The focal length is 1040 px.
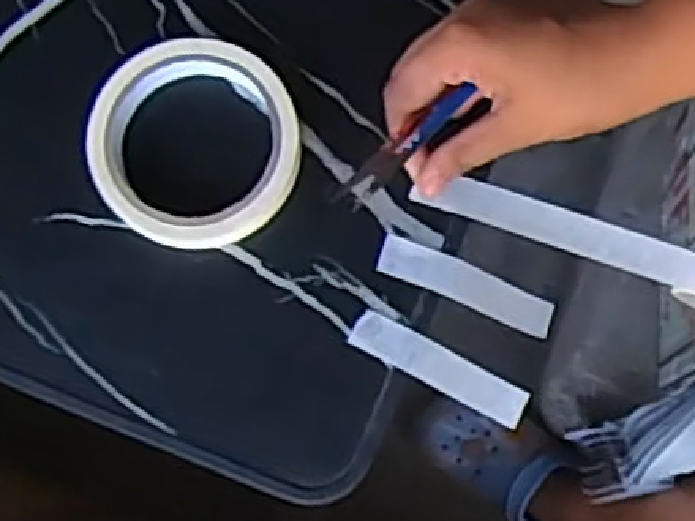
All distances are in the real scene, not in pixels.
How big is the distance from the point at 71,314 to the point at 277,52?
160mm

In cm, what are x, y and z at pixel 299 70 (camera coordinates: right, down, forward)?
(-2.3, -9.3, 50.7)

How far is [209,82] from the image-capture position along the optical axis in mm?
503

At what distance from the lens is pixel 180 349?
48.7 centimetres

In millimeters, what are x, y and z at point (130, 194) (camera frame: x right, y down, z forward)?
(-101, -30, 485)

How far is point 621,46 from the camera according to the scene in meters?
0.424

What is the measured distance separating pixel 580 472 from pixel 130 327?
0.667 metres

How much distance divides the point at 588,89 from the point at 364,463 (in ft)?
0.638

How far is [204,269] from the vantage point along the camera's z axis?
1.610 ft

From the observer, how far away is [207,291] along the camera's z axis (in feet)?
1.608

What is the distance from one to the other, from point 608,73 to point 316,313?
17.1 cm

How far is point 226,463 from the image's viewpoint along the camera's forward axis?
478 millimetres

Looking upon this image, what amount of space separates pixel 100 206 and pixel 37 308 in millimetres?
56

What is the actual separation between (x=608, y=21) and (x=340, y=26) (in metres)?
0.139

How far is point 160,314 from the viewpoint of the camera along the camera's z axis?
489 mm

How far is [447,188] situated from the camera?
1.599ft

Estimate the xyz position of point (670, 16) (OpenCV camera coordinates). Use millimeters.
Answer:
(130, -98, 413)

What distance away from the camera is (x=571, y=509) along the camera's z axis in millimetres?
1047
